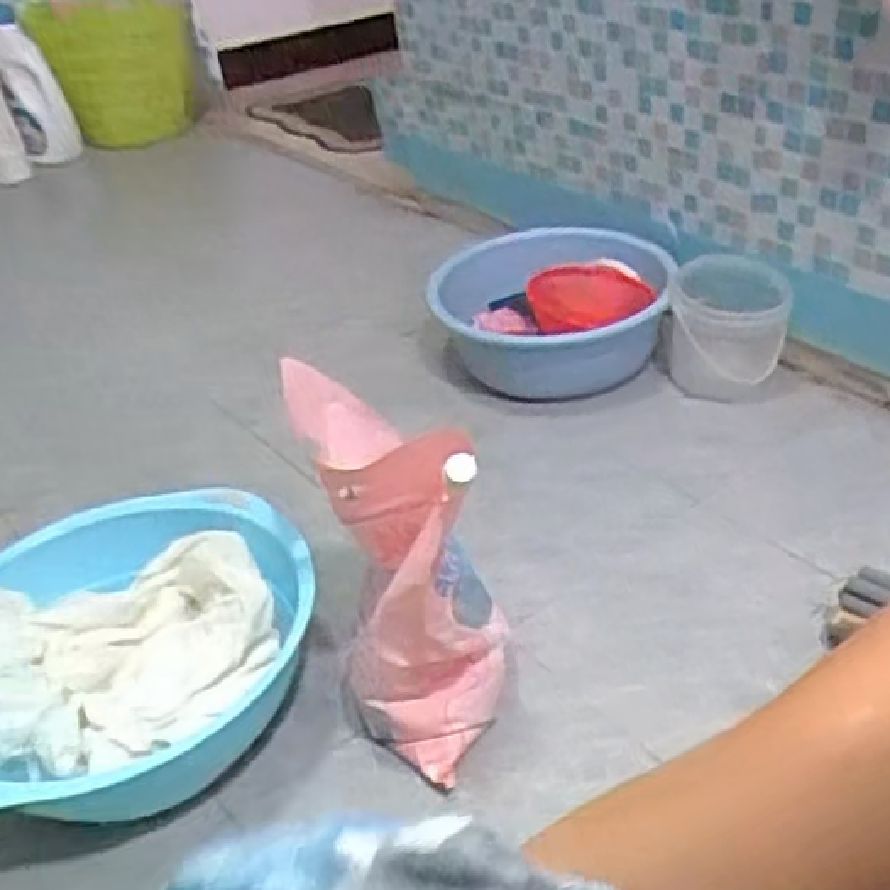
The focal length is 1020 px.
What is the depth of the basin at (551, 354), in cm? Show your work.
Edges: (427, 306), (668, 306)
Real size ≈ 33.9 cm
Apparent size = 668 - 427 = 241 px
Depth = focal length · real size / apparent size = 1020 · 33.9 / 241 = 143.5 cm
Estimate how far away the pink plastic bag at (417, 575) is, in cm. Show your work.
Edges: (355, 394), (445, 791)
Real size ≈ 35.6 cm
Apparent size = √((445 - 355)² + (791 - 394)²) = 407 px
Depth = focal length · real size / apparent size = 1020 · 35.6 / 407 = 89.2 cm
